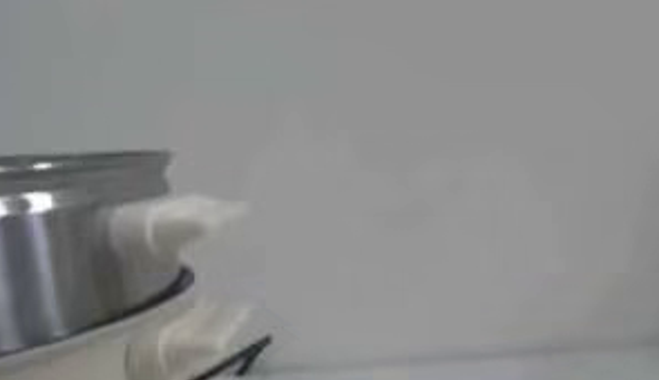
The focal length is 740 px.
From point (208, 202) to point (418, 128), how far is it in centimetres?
34.2

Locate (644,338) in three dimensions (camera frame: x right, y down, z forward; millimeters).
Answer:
(317, 148, 693)

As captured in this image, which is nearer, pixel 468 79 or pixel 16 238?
pixel 16 238

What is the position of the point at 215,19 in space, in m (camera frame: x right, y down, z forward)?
(-0.096, -0.152, 0.717)

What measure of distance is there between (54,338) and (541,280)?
0.495 metres

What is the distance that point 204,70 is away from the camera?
2.366ft

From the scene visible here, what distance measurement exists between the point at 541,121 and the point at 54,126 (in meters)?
0.447

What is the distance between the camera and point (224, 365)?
0.714m

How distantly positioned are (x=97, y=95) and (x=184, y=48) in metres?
0.089

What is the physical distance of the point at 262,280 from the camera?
0.727m

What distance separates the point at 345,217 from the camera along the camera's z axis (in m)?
0.718

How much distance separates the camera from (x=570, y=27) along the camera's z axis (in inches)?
27.31

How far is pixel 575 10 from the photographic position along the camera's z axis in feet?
2.273

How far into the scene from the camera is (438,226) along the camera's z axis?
0.712 metres

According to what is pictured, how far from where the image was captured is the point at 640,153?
2.274ft

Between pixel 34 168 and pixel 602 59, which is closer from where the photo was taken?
pixel 34 168

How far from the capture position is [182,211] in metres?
0.373

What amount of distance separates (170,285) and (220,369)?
31.3 cm

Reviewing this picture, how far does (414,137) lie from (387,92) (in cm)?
4.8

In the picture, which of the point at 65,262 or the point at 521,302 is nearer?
the point at 65,262

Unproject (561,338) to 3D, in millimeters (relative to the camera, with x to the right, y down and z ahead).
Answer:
(231, 147, 701)
